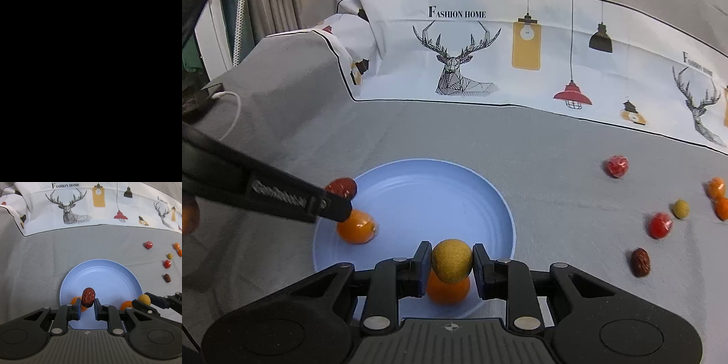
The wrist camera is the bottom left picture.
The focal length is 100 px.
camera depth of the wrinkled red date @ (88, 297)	6 inches.
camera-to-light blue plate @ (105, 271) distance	11 inches.
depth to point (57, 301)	9 inches.
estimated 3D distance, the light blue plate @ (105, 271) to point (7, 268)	11 inches.
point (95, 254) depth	13 inches.
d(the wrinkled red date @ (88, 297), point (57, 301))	4 inches.
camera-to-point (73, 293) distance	9 inches.
